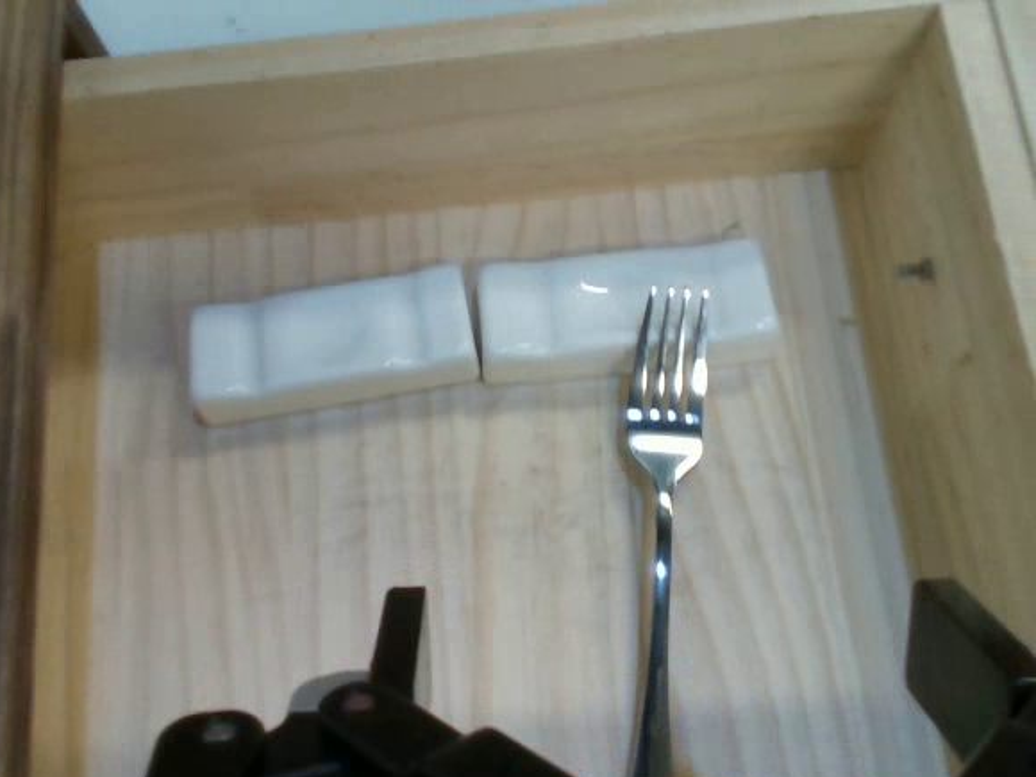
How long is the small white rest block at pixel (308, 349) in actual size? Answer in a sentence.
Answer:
The estimate for the length of the small white rest block at pixel (308, 349) is 0.103 m.
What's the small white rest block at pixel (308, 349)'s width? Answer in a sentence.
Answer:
A grasp on the small white rest block at pixel (308, 349) requires a jaw opening of about 0.044 m.
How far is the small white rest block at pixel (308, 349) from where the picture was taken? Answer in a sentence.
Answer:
Relative to the camera, the small white rest block at pixel (308, 349) sits at a depth of 0.393 m.
